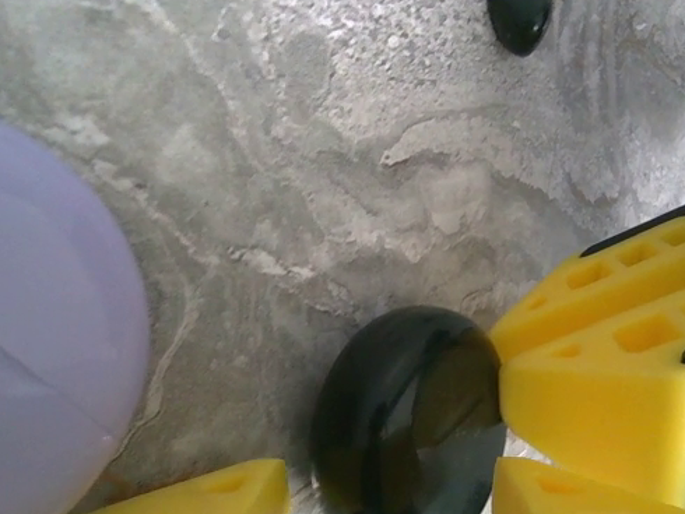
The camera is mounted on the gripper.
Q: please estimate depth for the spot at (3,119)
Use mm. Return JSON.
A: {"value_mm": 71}
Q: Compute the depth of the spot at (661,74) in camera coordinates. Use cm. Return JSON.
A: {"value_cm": 22.1}
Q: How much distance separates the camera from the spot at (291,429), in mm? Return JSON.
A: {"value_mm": 104}
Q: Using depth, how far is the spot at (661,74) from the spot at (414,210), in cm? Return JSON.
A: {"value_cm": 16.5}
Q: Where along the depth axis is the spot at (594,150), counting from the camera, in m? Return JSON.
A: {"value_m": 0.183}
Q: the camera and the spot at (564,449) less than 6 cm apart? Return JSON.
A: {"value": false}
